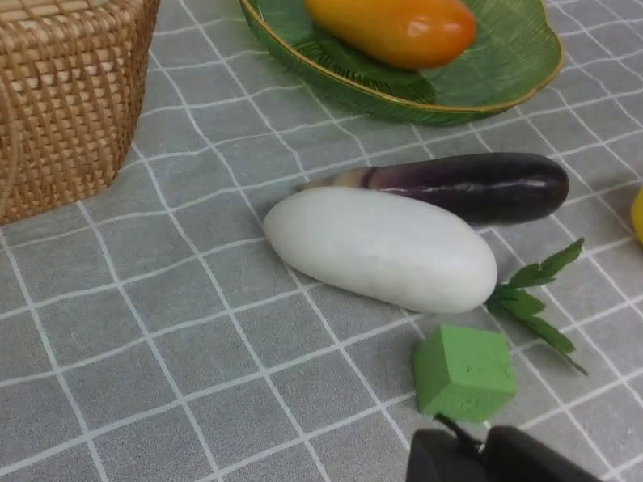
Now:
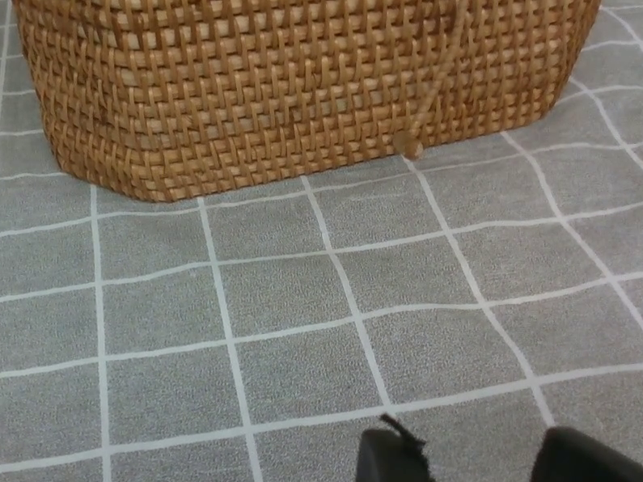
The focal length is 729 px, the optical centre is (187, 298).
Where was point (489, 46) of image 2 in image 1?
[50, 150]
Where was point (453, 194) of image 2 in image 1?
[36, 268]
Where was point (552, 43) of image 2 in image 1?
[102, 140]
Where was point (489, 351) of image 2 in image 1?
[58, 413]
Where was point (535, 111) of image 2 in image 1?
[101, 184]
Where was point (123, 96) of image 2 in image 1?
out of view
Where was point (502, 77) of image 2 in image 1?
[67, 168]
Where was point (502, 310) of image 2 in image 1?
[71, 374]
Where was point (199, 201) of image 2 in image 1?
out of view
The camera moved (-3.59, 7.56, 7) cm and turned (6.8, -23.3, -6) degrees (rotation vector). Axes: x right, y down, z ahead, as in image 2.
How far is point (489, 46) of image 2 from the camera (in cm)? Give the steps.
Same point in image 1: (50, 150)
Lens distortion: small
Corrected for the turn = (50, 150) rotated by (-6.8, 23.3, 6) degrees = (362, 241)
Disparity in y = 241 − 46 = 195 px
Pixels from centre = 241 − 298 = -57 px
Depth = (focal length × move down − pixels from centre × move ahead) ÷ disparity = (729 × 7.56 − (-57) × 7) ÷ 195 = (5511.24 − (-399)) ÷ 195 = 5910.24 ÷ 195 = 30.3 cm
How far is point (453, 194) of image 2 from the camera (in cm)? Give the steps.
Same point in image 1: (36, 268)
Lens distortion: small
Corrected for the turn = (36, 268) rotated by (-6.8, 23.3, 6) degrees = (336, 356)
Disparity in y = 356 − 194 = 162 px
Pixels from centre = 356 − 298 = 58 px
Depth = (focal length × move down − pixels from centre × move ahead) ÷ disparity = (729 × 7.56 − 58 × 7) ÷ 162 = (5511.24 − 406) ÷ 162 = 5105.24 ÷ 162 = 31.5 cm
